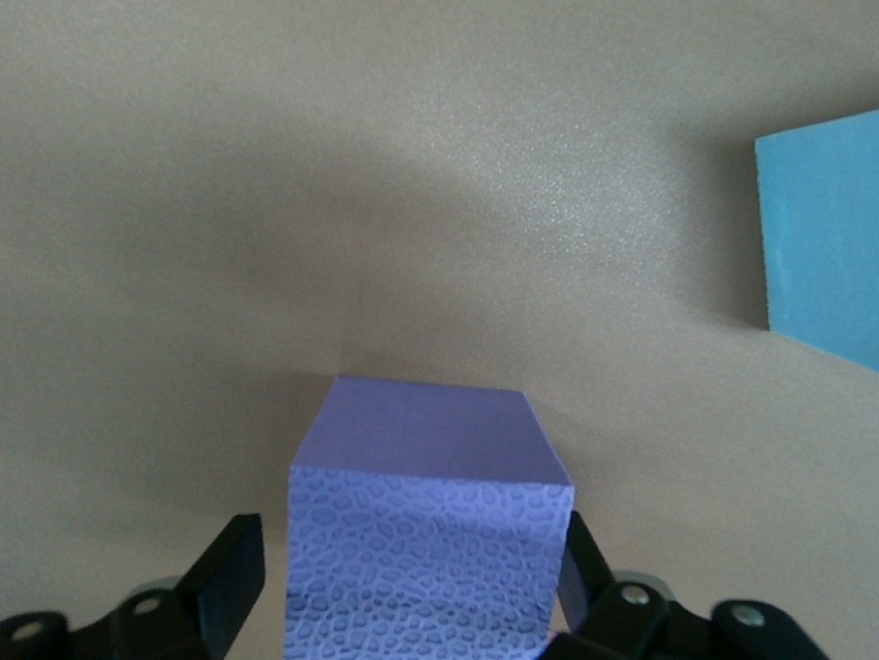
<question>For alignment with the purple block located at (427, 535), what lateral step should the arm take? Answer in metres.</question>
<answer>0.007m to the right, more or less.</answer>
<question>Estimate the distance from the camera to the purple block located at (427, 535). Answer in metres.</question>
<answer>Depth: 0.112m.</answer>
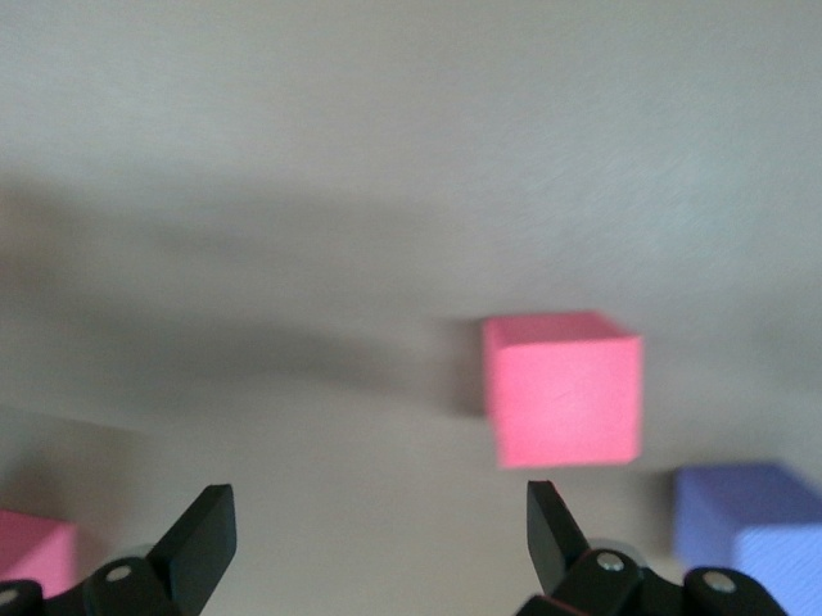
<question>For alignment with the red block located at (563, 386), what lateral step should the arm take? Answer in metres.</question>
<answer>0.079m to the right, more or less.</answer>
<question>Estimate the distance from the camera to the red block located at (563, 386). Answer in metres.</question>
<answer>Depth: 0.224m.</answer>
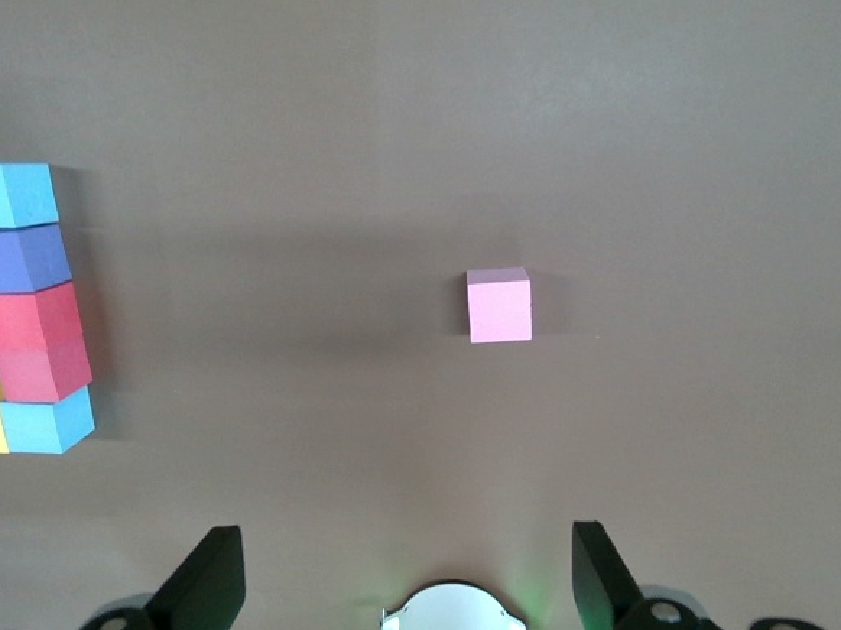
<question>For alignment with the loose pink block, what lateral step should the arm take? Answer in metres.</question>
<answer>0.068m to the right, more or less.</answer>
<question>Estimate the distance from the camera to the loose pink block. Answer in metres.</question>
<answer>Depth: 0.545m.</answer>
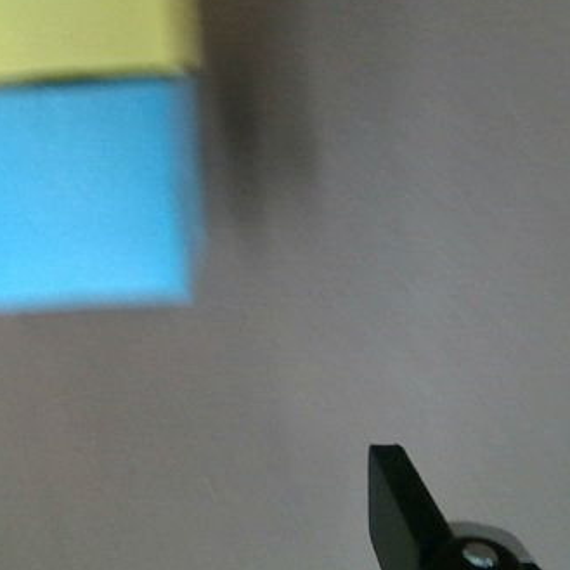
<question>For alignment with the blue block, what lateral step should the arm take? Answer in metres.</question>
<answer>0.024m to the left, more or less.</answer>
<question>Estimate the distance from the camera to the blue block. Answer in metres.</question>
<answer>Depth: 0.176m.</answer>
